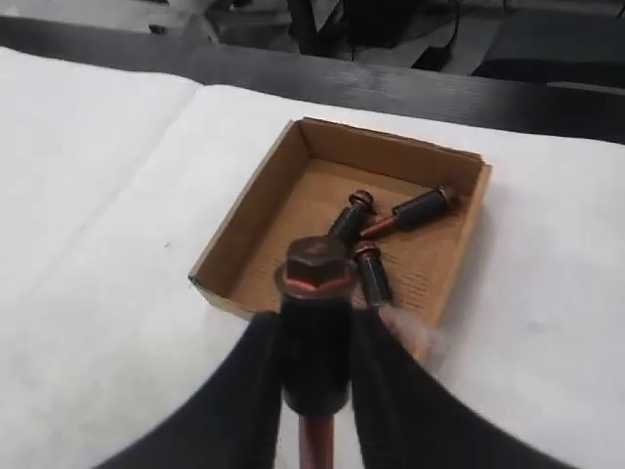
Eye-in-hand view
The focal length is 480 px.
[INFO] pixel (479, 396) range from camera: 275 millimetres
[INFO] farther item, pixel (533, 53) vs pixel (427, 173): Pixel (533, 53)
[INFO] depth gap pixel (167, 219) vs pixel (479, 433): 326 millimetres
[INFO] pixel (273, 370) distance from lens: 97 millimetres
[INFO] pixel (543, 340) distance from viewpoint: 287 millimetres
[INFO] true distance pixel (167, 219) to pixel (479, 396): 264 millimetres
[INFO] est. distance pixel (479, 433) to pixel (543, 340): 251 millimetres
